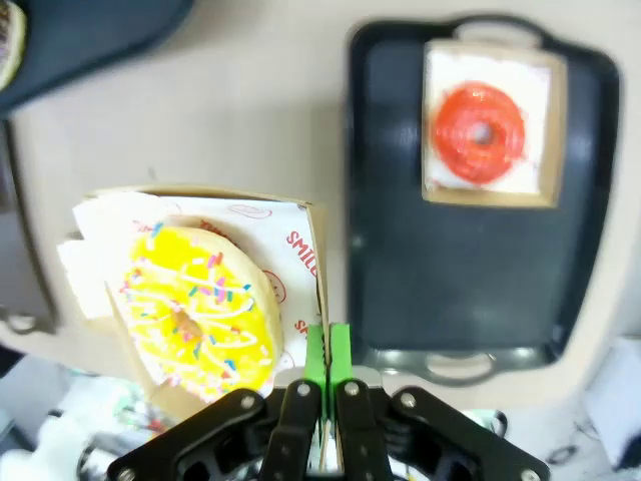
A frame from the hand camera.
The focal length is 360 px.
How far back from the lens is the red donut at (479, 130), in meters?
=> approx. 0.288 m
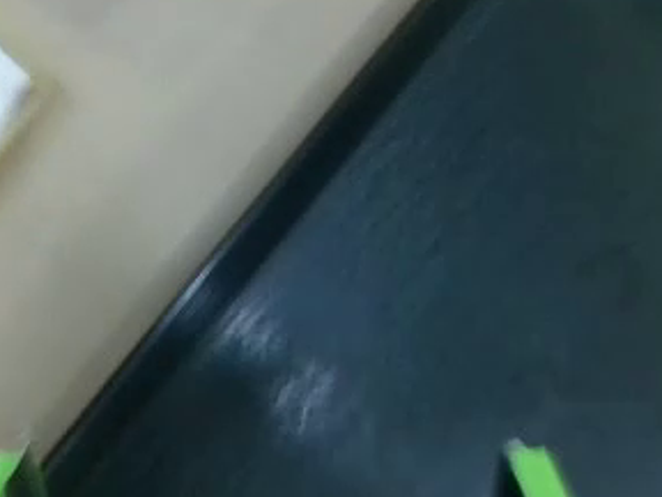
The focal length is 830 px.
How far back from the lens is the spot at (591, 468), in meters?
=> approx. 0.319 m
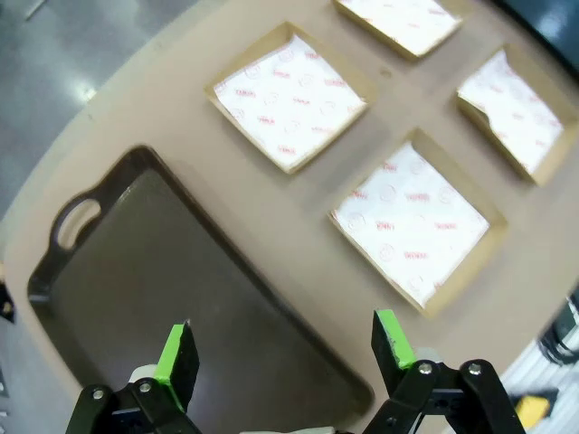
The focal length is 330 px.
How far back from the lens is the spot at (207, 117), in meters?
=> approx. 0.362 m
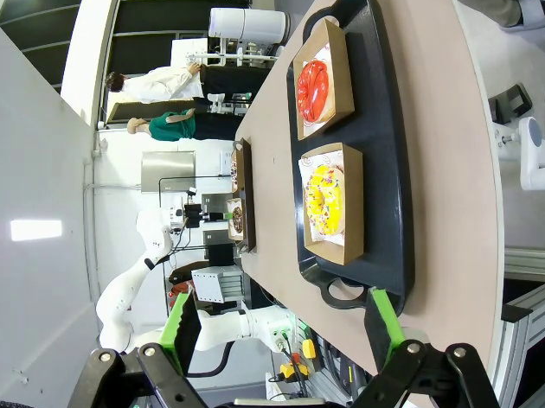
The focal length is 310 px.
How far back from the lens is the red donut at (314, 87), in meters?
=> approx. 0.417 m
